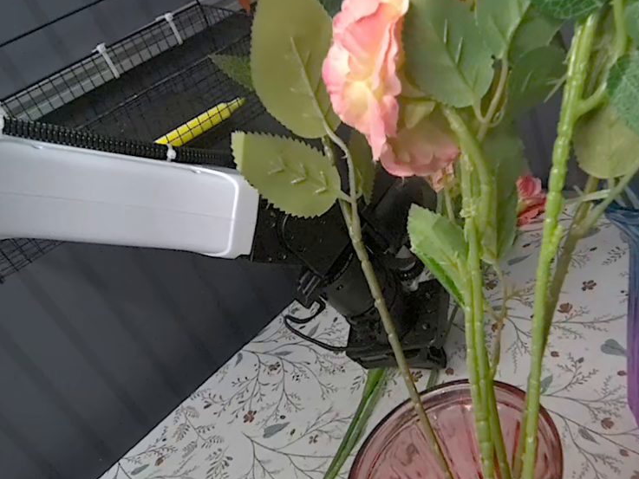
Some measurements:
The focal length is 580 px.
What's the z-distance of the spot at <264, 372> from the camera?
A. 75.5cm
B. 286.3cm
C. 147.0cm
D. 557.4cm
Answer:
A
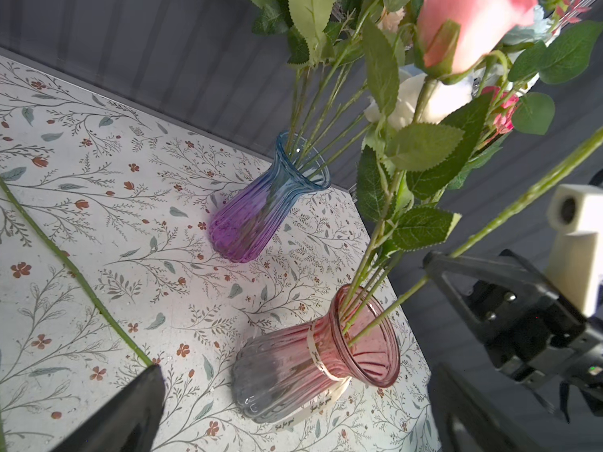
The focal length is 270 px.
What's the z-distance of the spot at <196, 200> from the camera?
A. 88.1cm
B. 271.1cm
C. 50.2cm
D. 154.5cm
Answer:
C
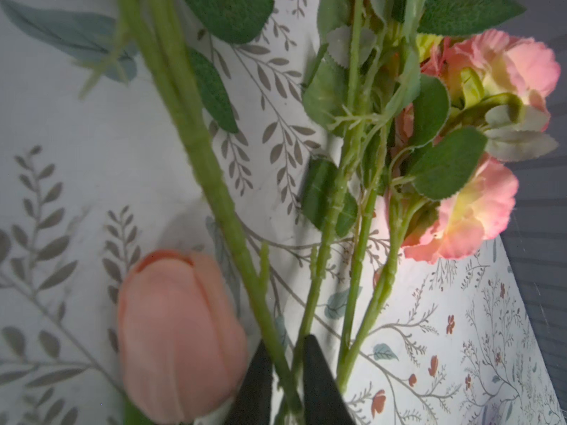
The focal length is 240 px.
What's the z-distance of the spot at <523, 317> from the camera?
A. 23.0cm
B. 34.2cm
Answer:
B
